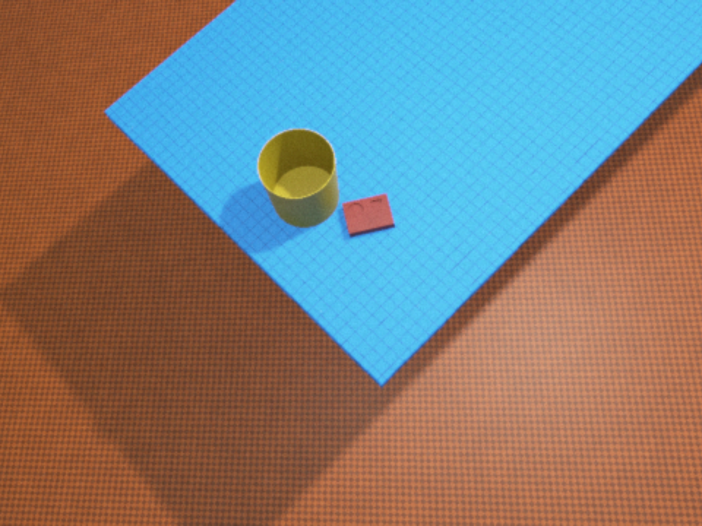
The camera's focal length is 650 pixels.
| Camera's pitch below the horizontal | 70 degrees |
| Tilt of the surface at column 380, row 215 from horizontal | 0 degrees |
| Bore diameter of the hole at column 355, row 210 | 2.6 cm |
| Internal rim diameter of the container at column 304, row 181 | 11.7 cm |
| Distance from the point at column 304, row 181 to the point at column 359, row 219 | 12.1 cm |
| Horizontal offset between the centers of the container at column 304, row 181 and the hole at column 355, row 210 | 9.2 cm |
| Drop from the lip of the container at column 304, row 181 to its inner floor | 11.7 cm |
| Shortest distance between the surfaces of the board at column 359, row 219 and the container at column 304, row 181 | 0.9 cm |
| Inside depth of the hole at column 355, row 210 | 0.3 cm |
